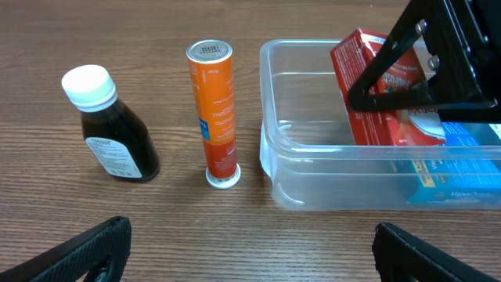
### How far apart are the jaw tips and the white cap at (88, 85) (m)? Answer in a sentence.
Distance is 0.148 metres.

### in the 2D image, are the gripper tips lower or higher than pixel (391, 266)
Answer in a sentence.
In the 2D image, the gripper tips appear higher than pixel (391, 266).

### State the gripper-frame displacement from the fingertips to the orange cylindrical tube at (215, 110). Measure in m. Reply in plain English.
0.024 metres left, 0.016 metres up and 0.092 metres forward, relative to the hand.

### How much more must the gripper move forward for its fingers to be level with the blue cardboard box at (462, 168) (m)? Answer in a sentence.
I'd say 0.078 metres.

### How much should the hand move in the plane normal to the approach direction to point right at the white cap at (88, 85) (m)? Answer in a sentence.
The in-plane displacement from the gripper axis to the white cap at (88, 85) amounts to 0.108 metres left and 0.032 metres up.

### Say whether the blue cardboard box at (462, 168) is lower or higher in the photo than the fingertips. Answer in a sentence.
In the photo, the blue cardboard box at (462, 168) appears higher than the fingertips.

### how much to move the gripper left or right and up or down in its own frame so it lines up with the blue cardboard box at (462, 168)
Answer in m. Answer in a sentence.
Aligning the claw with the blue cardboard box at (462, 168) in the end effector's frame takes 0.146 metres right and 0.020 metres down.

